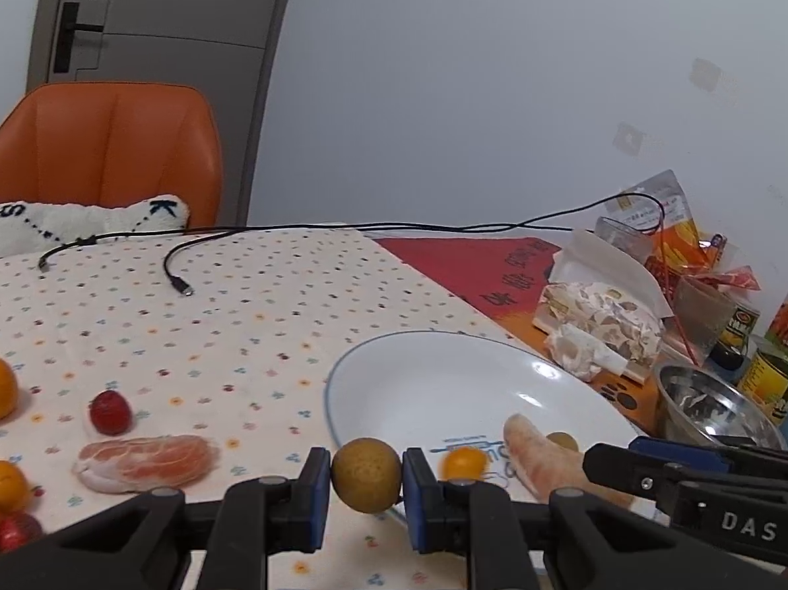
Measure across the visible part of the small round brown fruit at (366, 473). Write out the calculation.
Physical size ≈ 2.4 cm
Edges: (366, 438), (366, 513)
Size in pixels = 513 - 438 = 75 px
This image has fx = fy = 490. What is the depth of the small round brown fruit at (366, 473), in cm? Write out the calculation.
Depth = focal length * physical size / size in pixels = 490 * 2.4 / 75 = 15.7 cm
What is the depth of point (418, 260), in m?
0.623
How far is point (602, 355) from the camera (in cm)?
41.6
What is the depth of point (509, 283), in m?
0.627
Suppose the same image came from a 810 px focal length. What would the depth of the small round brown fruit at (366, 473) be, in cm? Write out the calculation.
Depth = focal length * physical size / size in pixels = 810 * 2.4 / 75 = 25.9 cm
